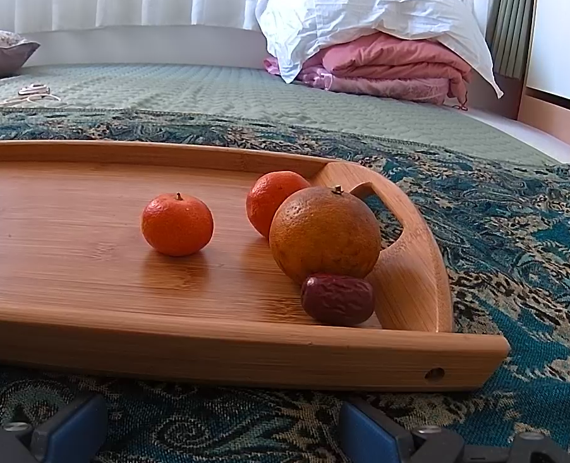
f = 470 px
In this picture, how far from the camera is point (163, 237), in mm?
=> 224 millimeters
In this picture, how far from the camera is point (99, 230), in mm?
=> 250 millimeters
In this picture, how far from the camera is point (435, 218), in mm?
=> 350 millimeters
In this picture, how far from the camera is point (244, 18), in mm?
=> 1555 millimeters
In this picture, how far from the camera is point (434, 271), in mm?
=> 203 millimeters
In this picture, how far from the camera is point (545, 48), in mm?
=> 1394 millimeters
